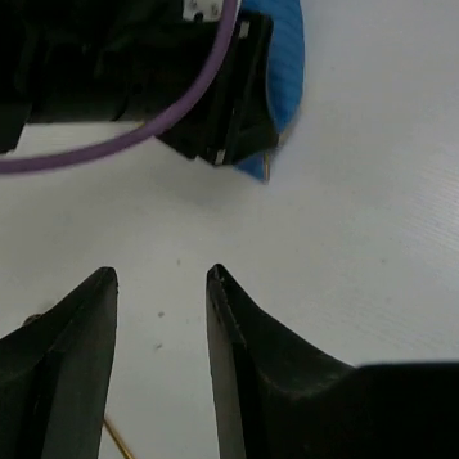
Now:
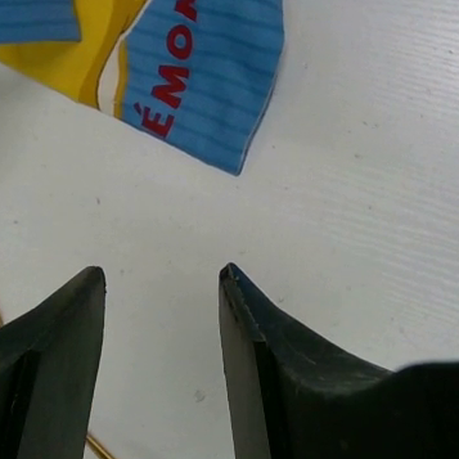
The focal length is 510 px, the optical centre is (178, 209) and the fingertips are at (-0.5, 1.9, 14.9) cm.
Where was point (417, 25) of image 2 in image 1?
[434, 179]
